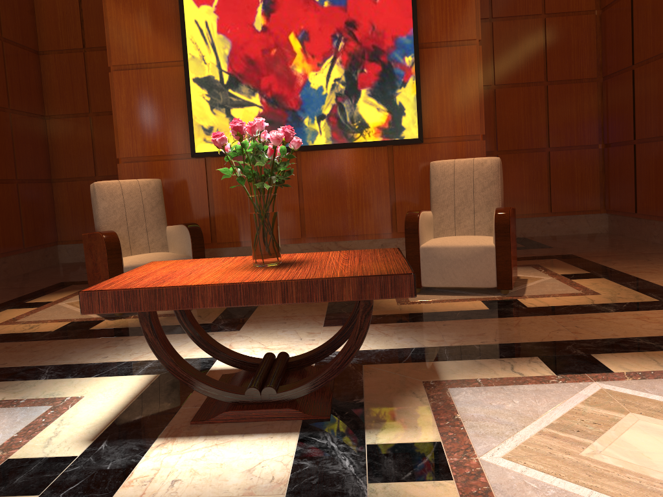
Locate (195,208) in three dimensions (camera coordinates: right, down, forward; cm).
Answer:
(-120, -15, 506)

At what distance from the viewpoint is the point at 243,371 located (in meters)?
2.59

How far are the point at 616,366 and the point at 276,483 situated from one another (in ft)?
5.20

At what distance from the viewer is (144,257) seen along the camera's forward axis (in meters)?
4.21

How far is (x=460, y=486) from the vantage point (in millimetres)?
1587

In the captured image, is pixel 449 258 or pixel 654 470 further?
pixel 449 258

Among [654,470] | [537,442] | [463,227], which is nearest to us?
[654,470]

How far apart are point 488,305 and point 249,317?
5.09 feet

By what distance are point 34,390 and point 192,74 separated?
308 cm

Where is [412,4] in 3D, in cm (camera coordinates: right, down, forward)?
(67, -184, 477)

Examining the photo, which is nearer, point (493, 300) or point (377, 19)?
point (493, 300)

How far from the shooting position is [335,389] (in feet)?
7.80

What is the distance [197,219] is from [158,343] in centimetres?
302

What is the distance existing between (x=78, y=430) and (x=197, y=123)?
3.26m

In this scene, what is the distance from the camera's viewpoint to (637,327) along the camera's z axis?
9.80ft

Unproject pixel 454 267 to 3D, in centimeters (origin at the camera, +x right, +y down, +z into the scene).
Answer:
(86, 30, 404)

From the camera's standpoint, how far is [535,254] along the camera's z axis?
569cm

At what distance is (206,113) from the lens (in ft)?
16.2

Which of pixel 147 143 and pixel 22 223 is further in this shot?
pixel 22 223

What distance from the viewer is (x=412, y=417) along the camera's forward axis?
2.05 meters

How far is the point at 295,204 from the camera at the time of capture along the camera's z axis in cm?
502

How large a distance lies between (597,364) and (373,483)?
1339 millimetres

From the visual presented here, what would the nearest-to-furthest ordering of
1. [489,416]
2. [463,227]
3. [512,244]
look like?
[489,416] < [512,244] < [463,227]
